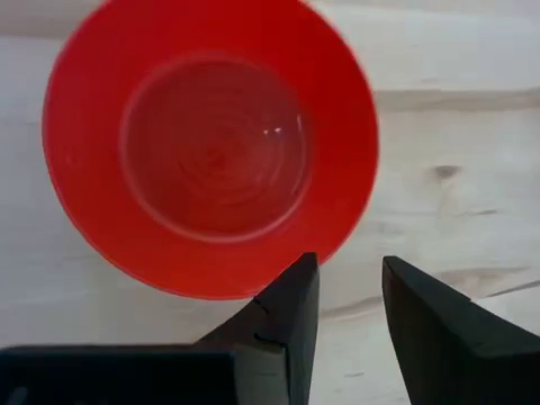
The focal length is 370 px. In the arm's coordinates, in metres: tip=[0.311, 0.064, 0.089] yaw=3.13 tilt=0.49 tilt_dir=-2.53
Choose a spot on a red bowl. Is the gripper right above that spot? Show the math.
Red bowl: at (210, 122)
Spot straight below the gripper: (283, 237)
Gap right in the picture ≈ -0.030 m
Gap up in the picture ≈ 0.055 m
Picture right, in the arm's axes = (cos(yaw), sin(yaw)) = (cos(3.13), sin(3.13)) = (-1.000, 0.012)
Picture up, in the arm's axes = (-sin(yaw), cos(yaw)) = (-0.012, -1.000)
Move = gap right × picture right + gap up × picture up = -0.030 × (-1.000, 0.012) + 0.055 × (-0.012, -1.000) = (0.029, -0.055) m
Goal = tip + move = (0.311, 0.064) + (0.029, -0.055) = (0.340, 0.009) m
Length of the move = √(0.029² + (-0.055)²) = 0.062 m
Lined up (within 0.02 m)? 0.062 ≥ 0.02, so no
